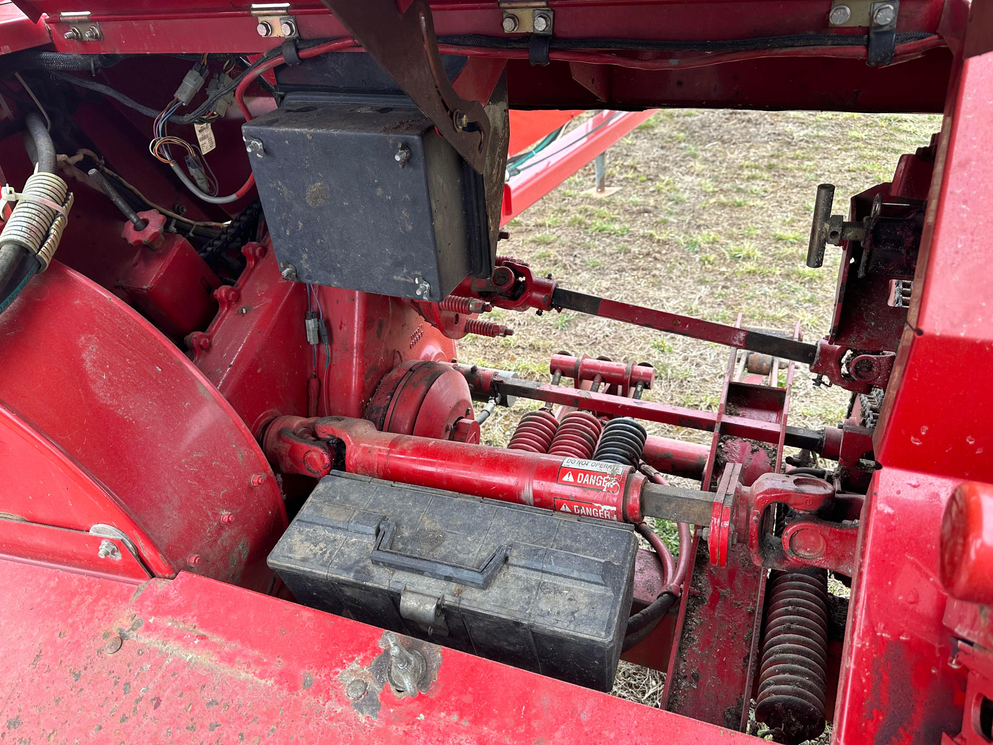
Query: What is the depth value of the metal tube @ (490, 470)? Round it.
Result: 127 centimetres, roughly.
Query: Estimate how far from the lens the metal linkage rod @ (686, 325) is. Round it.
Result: I'd say 156 centimetres.
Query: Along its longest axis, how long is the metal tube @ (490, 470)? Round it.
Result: I'd guess 45 centimetres.
